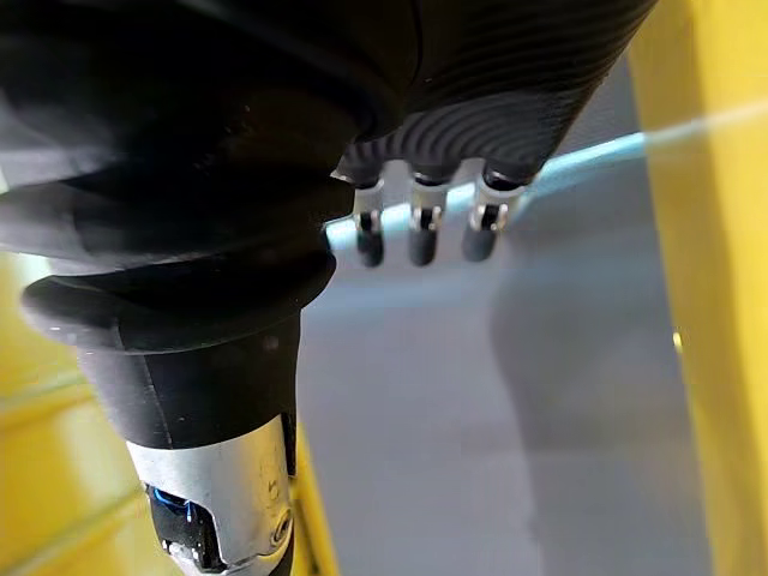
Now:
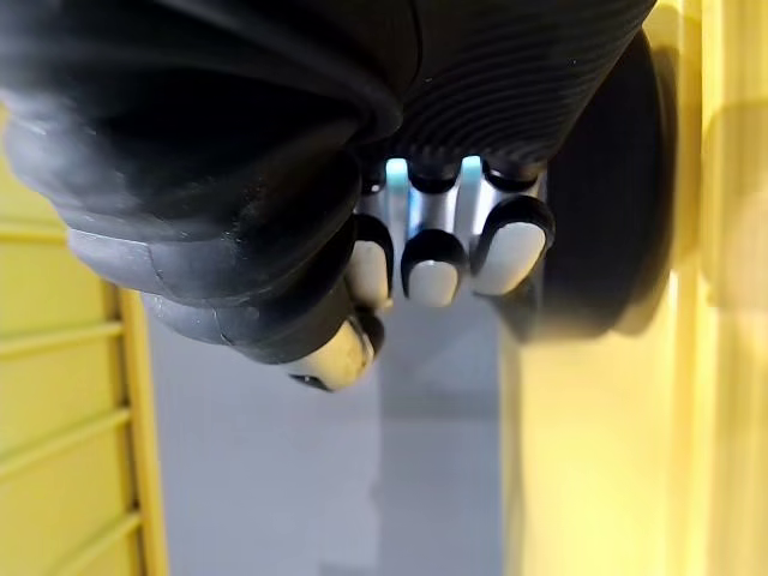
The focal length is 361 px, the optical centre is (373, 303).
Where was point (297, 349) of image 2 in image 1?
on the gripper
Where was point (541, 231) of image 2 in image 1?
moved
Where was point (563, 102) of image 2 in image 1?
on the gripper
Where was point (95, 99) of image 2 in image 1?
on the gripper
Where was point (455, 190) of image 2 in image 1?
moved
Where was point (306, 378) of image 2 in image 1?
on the gripper
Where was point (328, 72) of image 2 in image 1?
on the gripper
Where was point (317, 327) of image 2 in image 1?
on the gripper
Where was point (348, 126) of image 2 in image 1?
on the gripper
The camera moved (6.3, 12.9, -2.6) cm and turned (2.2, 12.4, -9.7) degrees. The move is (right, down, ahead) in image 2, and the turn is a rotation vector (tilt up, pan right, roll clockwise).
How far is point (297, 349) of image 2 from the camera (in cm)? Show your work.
Same point in image 1: it moves with the camera, so can't triangulate
Estimated depth ~ 8.6 cm
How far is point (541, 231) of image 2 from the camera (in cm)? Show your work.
Same point in image 1: it moved, so can't triangulate
Estimated depth ~ 10.6 cm
